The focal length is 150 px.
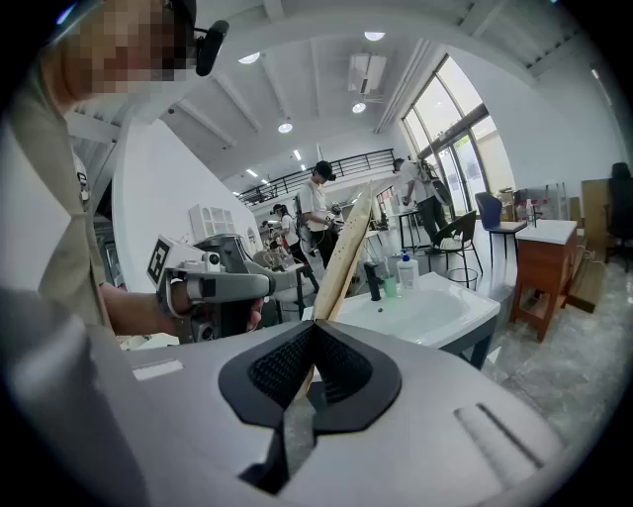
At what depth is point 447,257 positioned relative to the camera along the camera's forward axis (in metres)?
1.431

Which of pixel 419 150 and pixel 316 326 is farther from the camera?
pixel 419 150

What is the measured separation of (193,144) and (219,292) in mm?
7769

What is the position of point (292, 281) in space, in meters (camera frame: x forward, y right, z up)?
(0.997, -0.158, -0.232)

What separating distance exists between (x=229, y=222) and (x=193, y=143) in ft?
16.165

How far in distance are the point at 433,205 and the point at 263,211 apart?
599.7 centimetres

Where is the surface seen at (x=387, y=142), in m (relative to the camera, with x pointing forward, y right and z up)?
(5.579, 3.277, 4.821)

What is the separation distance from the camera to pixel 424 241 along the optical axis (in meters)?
2.747

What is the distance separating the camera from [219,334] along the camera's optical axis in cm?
17.2

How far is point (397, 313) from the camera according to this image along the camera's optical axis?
52.8 cm

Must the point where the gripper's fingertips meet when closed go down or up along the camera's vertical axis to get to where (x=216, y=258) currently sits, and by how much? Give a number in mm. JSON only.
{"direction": "up", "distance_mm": 36}

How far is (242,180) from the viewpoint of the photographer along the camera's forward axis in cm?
630.3

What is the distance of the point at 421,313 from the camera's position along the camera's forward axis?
0.485m

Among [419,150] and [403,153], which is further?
[403,153]

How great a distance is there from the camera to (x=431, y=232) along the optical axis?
6.519ft

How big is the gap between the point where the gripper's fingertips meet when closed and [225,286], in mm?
94

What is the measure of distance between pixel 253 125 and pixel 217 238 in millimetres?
6153

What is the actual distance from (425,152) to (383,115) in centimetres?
227.1

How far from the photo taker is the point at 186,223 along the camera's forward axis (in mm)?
2086

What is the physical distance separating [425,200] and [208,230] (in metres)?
3.634

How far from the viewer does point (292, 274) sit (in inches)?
39.13

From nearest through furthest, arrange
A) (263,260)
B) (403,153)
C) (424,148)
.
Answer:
1. (263,260)
2. (424,148)
3. (403,153)

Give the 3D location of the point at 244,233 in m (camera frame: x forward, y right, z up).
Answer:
(3.817, -1.916, 0.396)

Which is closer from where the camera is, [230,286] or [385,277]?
[230,286]

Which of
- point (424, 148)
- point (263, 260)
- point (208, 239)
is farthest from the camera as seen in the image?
point (424, 148)

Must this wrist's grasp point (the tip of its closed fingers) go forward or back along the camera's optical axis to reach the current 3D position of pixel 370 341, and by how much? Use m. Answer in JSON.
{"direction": "back", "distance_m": 0.035}

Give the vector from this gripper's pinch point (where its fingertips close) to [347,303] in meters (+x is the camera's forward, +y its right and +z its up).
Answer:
(0.572, 0.161, -0.213)
